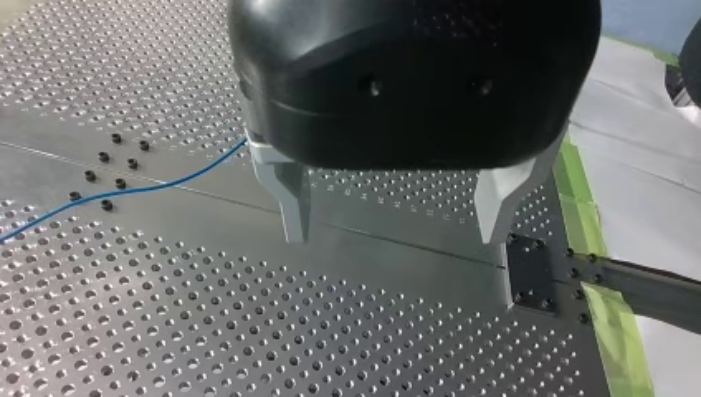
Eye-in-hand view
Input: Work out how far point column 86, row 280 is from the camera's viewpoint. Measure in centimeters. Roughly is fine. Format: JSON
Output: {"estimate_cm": 43}
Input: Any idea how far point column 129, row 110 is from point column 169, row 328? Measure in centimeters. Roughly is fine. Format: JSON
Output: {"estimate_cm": 29}
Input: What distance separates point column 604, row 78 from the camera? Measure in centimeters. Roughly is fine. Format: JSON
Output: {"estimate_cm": 93}
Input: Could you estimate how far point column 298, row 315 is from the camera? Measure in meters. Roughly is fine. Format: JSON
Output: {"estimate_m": 0.46}
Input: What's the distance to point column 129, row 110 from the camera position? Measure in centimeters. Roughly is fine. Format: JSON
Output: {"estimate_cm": 58}
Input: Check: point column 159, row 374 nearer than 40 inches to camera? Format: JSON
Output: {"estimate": true}
